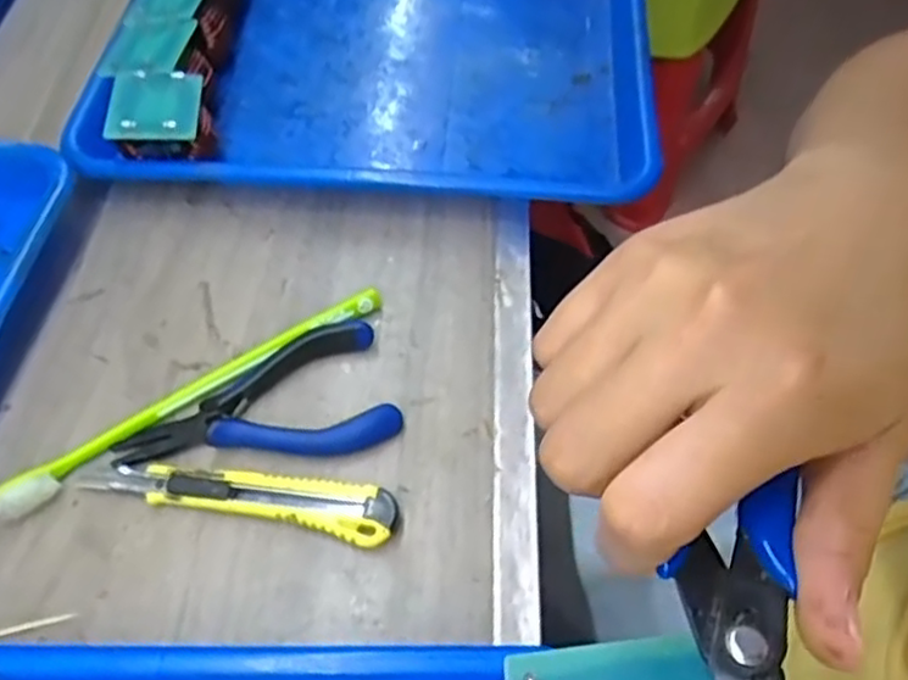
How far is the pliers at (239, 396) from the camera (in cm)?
35.5
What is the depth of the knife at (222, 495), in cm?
33.7
